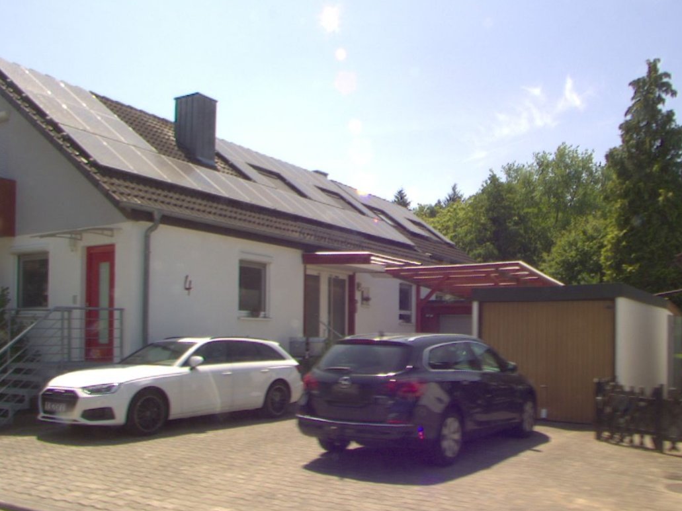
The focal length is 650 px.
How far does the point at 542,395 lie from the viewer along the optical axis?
11508mm

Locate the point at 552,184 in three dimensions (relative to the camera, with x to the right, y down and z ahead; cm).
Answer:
(2574, -828, 7820)

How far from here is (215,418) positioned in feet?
37.2

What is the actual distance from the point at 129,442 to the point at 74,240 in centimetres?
553

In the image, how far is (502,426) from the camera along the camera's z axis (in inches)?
336

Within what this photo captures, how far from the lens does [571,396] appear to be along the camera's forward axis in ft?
36.7

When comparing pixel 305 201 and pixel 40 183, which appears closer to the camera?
pixel 40 183

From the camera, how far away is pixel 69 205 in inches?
528

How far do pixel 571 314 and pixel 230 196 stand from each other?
802cm

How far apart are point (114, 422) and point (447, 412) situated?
487cm

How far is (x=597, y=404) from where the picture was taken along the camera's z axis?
10.9 meters

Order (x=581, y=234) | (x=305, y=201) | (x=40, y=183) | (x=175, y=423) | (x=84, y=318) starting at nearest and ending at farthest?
(x=175, y=423), (x=84, y=318), (x=40, y=183), (x=305, y=201), (x=581, y=234)

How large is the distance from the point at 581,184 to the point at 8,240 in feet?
244

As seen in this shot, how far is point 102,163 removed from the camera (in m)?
12.6

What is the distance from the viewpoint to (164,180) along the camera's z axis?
13.9 metres

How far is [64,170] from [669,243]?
19.7 metres

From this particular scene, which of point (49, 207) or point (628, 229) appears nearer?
point (49, 207)

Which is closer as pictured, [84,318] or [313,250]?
[84,318]

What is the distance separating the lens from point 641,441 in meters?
9.04

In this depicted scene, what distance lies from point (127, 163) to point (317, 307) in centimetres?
618

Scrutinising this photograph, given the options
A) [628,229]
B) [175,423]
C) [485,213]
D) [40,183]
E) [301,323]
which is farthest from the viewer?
[485,213]

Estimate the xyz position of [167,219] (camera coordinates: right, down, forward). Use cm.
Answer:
(-323, -63, 1263)

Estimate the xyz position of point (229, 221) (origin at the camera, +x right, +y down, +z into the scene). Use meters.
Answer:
(-2.27, -0.67, 13.83)
